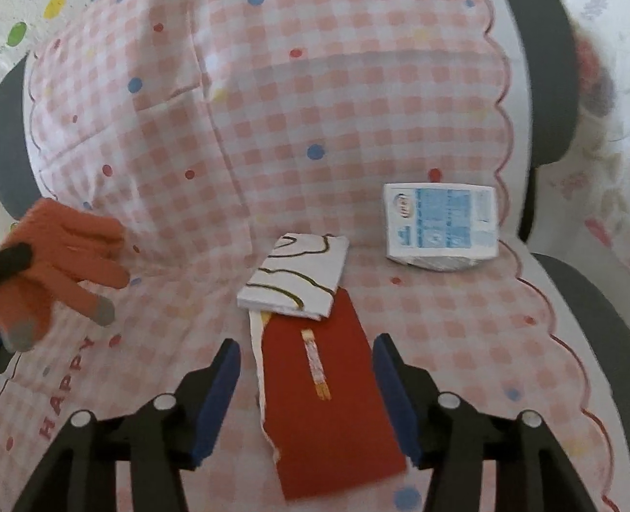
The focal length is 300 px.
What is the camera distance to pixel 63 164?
25.3 cm

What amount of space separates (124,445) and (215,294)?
204 millimetres

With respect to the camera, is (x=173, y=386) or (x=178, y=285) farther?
(x=178, y=285)

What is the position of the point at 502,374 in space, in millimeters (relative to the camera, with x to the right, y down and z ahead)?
(132, 79, 166)

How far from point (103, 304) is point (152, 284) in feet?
0.285

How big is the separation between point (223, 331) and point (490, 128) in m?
0.295

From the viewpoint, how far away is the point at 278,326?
20.5 cm

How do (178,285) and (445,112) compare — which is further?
(178,285)

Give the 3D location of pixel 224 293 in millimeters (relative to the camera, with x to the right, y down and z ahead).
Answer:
(-79, 32, 252)

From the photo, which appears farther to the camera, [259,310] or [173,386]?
[259,310]

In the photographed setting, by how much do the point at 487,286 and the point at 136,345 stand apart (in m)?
0.306

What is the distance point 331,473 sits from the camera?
130mm

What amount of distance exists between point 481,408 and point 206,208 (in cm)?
30.4

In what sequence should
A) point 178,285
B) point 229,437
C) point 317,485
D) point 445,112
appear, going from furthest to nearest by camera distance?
1. point 178,285
2. point 445,112
3. point 229,437
4. point 317,485

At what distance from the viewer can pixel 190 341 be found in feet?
0.682

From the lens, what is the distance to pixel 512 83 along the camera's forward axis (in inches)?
7.89

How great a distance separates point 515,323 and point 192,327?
10.33 inches

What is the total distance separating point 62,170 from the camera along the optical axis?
0.257 metres

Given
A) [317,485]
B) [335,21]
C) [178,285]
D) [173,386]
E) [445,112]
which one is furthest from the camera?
[178,285]

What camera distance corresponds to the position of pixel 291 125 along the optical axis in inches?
9.70

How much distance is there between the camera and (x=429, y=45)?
0.200m

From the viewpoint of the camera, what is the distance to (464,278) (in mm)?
248

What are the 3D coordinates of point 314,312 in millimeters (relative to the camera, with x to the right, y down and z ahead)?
(-1, 38, 203)
